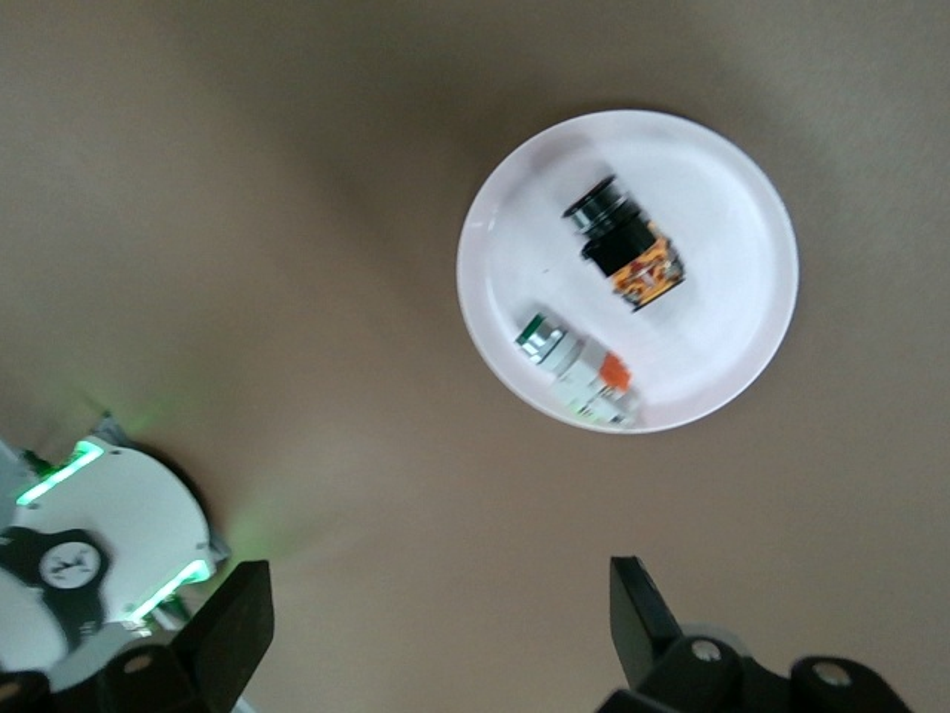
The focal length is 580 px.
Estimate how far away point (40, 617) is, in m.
0.439
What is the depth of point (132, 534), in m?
0.511
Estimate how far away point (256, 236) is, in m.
0.411
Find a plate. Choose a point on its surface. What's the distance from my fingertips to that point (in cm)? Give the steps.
Where the fingertips would meet: at (440, 568), depth ~ 16.4 cm
Plate: at (713, 193), depth ~ 29.5 cm
Ahead = object depth - fingertip depth = 29.5 - 16.4 = 13.1 cm
Right of the fingertips ~ 13.2 cm
Down from the fingertips ~ -14.5 cm
Straight-line distance = sqrt(ahead**2 + right**2 + down**2) = sqrt(13.1**2 + 13.2**2 + (-14.5)**2) = 23.6 cm
